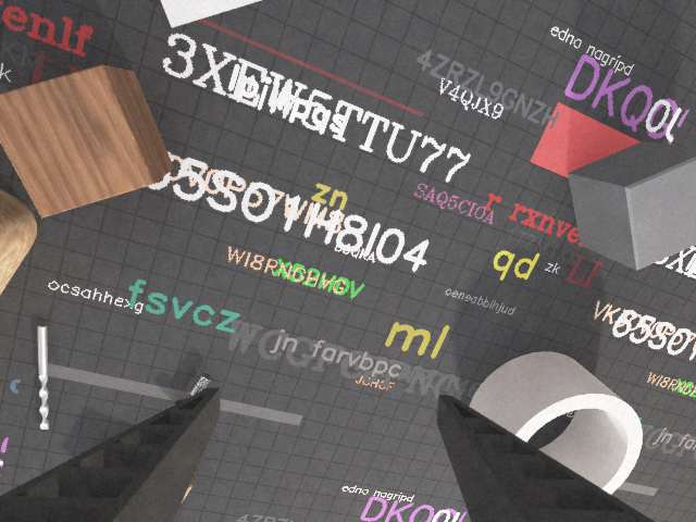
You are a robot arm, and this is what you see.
When point (201, 15) and point (665, 15) are compared by camera distance, the farther is point (665, 15).
When point (289, 161) and the block at (82, 138) are compared by camera distance, the farther is point (289, 161).
The vector from point (665, 15) to point (289, 161) has a length of 9 in.
The cube at (637, 203) has a depth from the camera of 9 in.
Point (310, 37) appears at a camera distance of 9 in.
